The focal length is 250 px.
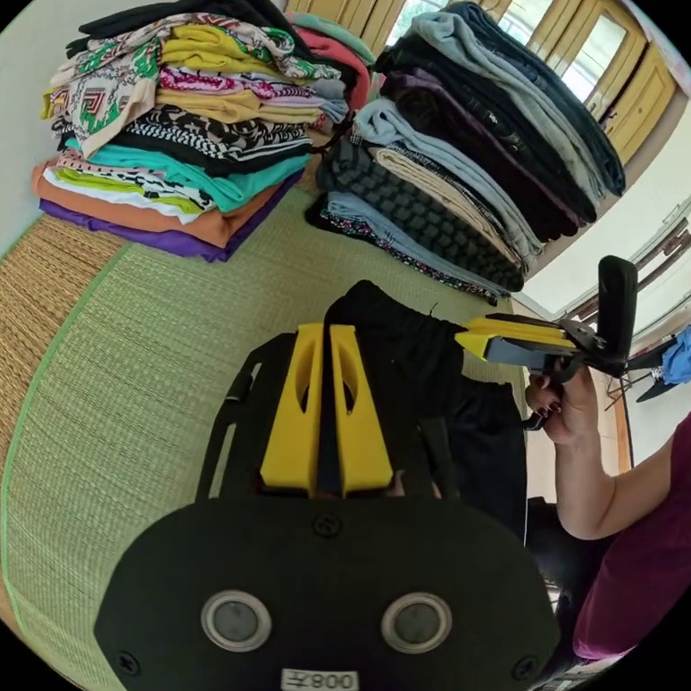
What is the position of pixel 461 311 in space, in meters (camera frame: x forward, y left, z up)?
(0.523, -0.257, 0.074)

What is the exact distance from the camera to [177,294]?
31.6cm

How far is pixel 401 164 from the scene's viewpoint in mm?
339

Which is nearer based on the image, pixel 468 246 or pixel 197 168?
pixel 197 168

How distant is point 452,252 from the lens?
440 millimetres

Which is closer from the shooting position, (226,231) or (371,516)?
(371,516)

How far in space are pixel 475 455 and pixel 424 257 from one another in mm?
376

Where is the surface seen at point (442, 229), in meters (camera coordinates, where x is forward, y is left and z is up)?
(0.407, -0.177, 0.206)

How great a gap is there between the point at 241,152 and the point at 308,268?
0.221 metres

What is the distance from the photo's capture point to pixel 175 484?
0.220 meters

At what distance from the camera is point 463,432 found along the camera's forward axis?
0.360 meters

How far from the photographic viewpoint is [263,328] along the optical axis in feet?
1.143

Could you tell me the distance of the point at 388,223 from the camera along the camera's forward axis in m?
0.432

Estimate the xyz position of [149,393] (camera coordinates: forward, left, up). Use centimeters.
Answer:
(25.0, 24.1, -6.2)

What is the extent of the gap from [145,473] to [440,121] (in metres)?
0.616

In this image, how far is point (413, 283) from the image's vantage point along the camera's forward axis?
507 mm

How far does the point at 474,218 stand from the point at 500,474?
454 millimetres

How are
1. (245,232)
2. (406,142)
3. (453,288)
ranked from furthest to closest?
(453,288) > (245,232) > (406,142)

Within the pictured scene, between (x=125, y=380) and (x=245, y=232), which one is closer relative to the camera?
(x=125, y=380)

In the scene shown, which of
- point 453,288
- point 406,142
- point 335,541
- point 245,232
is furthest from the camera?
point 453,288

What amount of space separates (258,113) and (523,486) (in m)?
0.690

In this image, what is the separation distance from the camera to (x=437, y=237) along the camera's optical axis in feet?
1.375

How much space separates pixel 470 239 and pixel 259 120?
413mm
